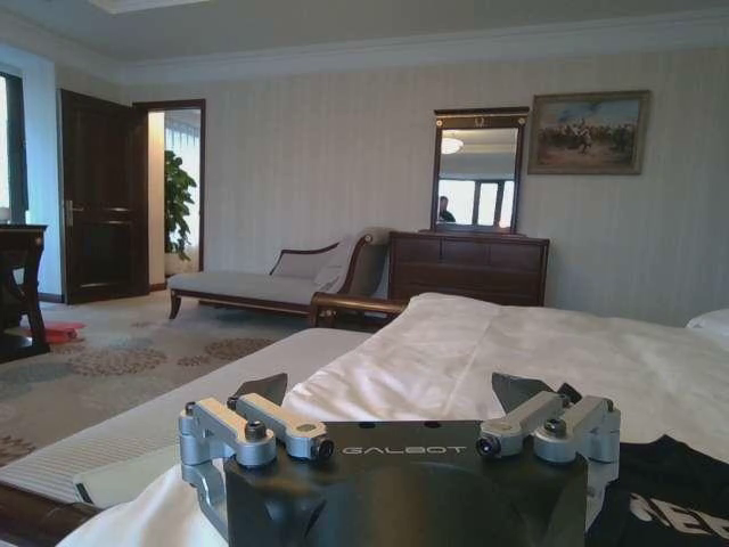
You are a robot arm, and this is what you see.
Query: Determine the distance from the spot at pixel (456, 99) to the spot at pixel (32, 156).
[1] 1.52 m [2] 2.43 m [3] 3.88 m
Result: [3]
Query: What's the z-distance of the spot at pixel (32, 156) from the camera?
[1] 2.69 m [2] 4.14 m [3] 1.74 m
Result: [2]
Query: From this vantage point, how far off is the spot at pixel (91, 42)?
[1] 2.05 m [2] 4.08 m
Result: [2]
Query: Estimate how far from the lens the spot at pixel (456, 99) is.
[1] 2.08 m [2] 3.64 m [3] 6.37 m
Result: [2]
Query: How much is the distance from the spot at pixel (91, 42) to the spot at pixel (50, 402)?
[1] 6.08 m [2] 17.85 m [3] 3.55 m [4] 10.42 m
Result: [3]
